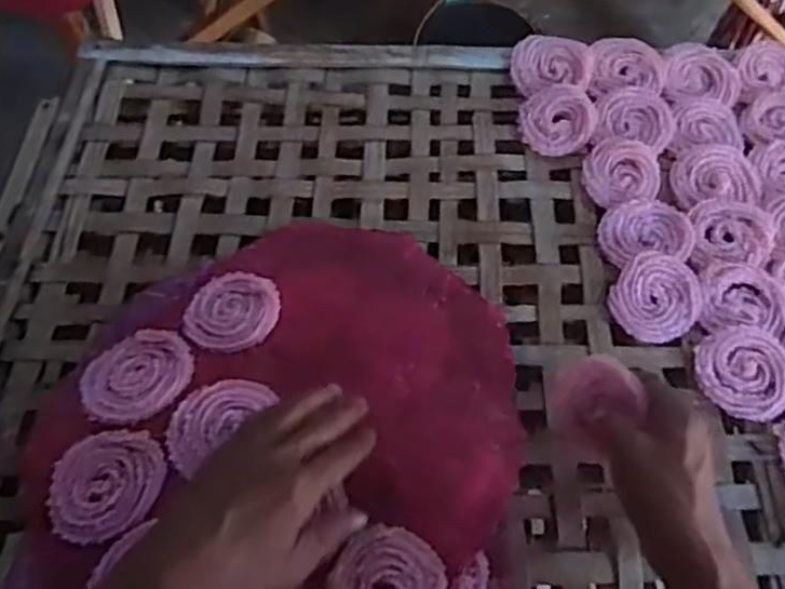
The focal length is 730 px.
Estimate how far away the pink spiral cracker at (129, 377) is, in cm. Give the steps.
Edge pixels: (84, 411), (189, 347)
True size: about 9.2 cm
Apparent size = sqrt((189 - 84)^2 + (411 - 347)^2) = 123 px
Distance = focal length * true size / apparent size = 730 * 9.2 / 123 = 54.6 cm
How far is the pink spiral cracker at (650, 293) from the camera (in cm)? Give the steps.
Edge pixels: (607, 299), (703, 300)
True size: about 8.0 cm
Apparent size = sqrt((703 - 607)^2 + (300 - 299)^2) = 96 px
Distance = focal length * true size / apparent size = 730 * 8.0 / 96 = 60.8 cm
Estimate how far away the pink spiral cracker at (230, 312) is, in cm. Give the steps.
Edge pixels: (182, 316), (279, 315)
True size: about 7.8 cm
Apparent size = sqrt((279 - 182)^2 + (316 - 315)^2) = 97 px
Distance = focal length * true size / apparent size = 730 * 7.8 / 97 = 58.7 cm
